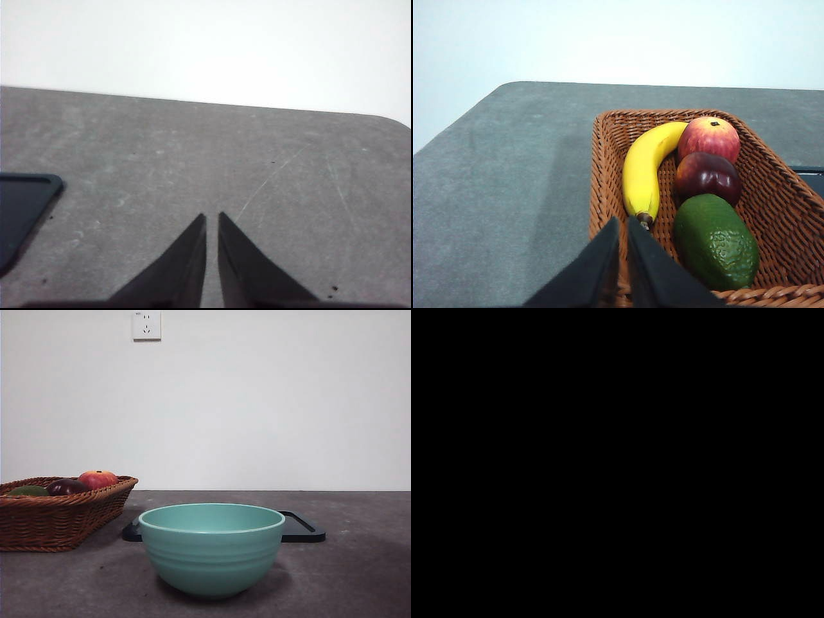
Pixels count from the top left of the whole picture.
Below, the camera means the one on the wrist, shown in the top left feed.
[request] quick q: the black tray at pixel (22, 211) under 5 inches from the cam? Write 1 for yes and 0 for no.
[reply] 0
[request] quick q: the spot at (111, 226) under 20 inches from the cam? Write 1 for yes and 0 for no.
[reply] 1
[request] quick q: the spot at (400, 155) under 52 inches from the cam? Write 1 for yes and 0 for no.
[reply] 1
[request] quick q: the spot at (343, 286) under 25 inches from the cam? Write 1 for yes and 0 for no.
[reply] 1
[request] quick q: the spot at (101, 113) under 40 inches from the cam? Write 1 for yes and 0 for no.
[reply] 1
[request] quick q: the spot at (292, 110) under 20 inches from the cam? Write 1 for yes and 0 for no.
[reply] 0
